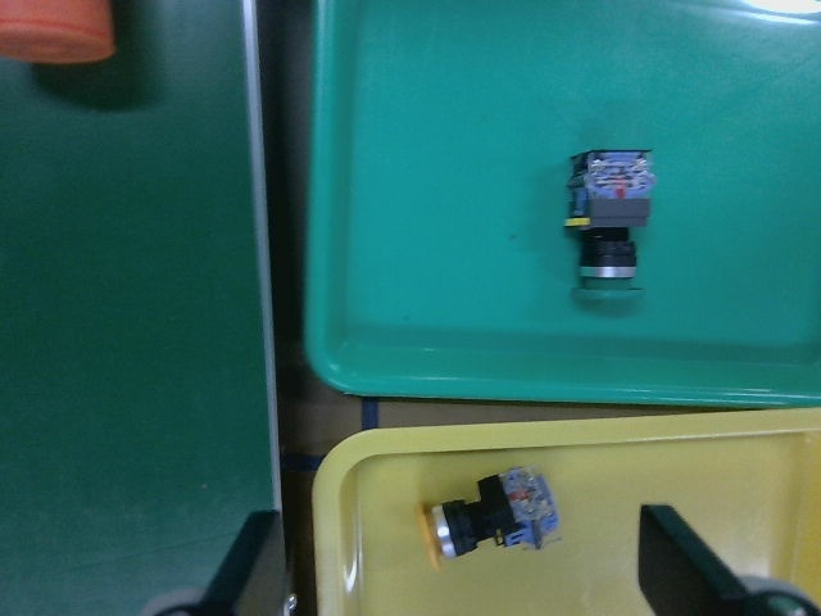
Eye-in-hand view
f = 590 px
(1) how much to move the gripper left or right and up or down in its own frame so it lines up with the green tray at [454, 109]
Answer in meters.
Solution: 0.01 to the right, then 0.15 up
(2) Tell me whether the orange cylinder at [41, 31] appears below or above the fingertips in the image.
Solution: above
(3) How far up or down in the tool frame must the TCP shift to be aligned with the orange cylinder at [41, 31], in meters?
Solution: 0.15 up
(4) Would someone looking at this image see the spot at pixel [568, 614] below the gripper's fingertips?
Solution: yes
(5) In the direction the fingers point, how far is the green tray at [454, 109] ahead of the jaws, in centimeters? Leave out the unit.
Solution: 17
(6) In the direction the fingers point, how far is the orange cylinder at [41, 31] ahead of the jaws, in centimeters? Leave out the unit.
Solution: 6
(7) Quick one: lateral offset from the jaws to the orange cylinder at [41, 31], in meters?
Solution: 0.14 to the left
